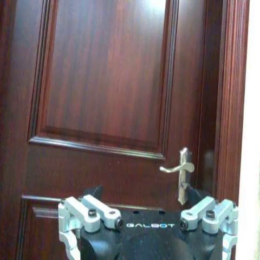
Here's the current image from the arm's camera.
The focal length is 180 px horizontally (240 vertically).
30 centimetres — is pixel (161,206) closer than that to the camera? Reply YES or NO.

NO

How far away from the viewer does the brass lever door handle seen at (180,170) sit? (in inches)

22.3 inches.

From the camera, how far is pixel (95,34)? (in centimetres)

About 57.0 centimetres.

